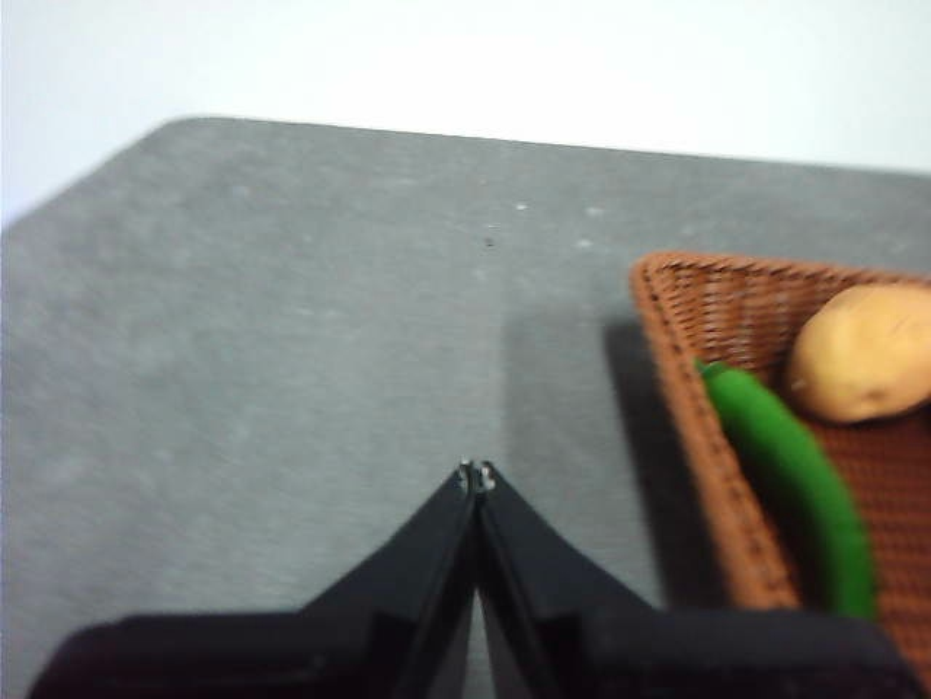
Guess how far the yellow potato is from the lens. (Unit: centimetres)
approximately 30.3cm

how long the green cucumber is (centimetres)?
approximately 11.9cm

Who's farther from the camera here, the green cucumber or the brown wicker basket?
the brown wicker basket

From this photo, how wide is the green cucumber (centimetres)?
approximately 2.9cm

